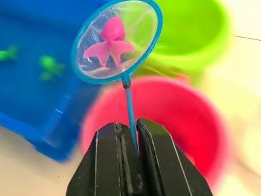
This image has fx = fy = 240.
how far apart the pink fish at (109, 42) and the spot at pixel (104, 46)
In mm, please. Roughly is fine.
5mm.
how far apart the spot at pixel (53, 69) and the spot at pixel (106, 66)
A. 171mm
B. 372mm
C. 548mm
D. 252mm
A.
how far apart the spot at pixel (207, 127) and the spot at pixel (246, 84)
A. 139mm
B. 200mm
A.
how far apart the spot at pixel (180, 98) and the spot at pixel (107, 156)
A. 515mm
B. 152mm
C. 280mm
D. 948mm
B.
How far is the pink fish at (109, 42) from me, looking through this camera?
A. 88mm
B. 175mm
B.
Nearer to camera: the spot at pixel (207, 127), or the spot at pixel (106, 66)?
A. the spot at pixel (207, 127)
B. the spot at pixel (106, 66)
B.
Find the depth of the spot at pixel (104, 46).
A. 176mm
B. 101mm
A.
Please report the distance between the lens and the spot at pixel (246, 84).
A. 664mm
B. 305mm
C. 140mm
B.
